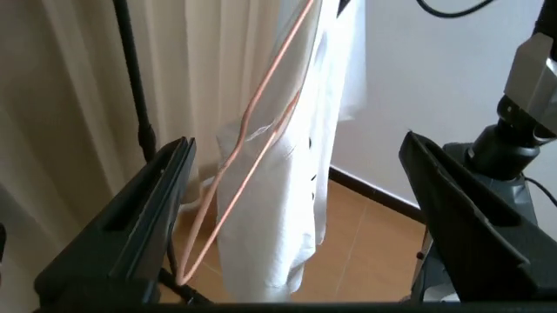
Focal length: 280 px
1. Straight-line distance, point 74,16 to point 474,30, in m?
1.220 meters
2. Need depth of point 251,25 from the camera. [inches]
43.7 inches
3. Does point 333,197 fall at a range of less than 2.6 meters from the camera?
yes
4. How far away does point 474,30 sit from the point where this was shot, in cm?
100.5 centimeters
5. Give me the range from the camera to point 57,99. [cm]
59.4 centimeters
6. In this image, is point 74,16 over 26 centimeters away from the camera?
yes
